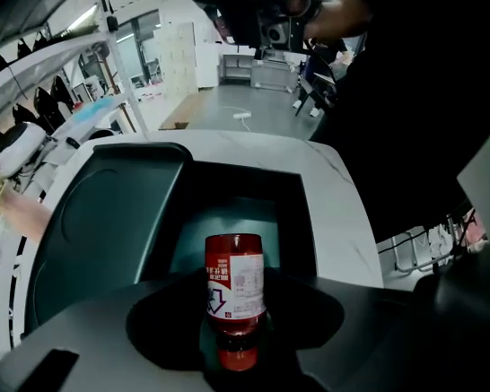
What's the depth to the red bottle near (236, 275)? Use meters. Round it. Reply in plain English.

The z-distance from the camera to the red bottle near (236, 275) is 0.08 m.

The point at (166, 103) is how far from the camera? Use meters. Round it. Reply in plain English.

The point at (166, 103) appears at a camera distance of 2.19 m.

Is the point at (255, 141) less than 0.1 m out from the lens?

no

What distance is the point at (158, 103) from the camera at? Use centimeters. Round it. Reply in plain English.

Along the camera's viewing axis, the point at (158, 103) is 212 cm out.

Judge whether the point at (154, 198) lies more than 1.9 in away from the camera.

yes

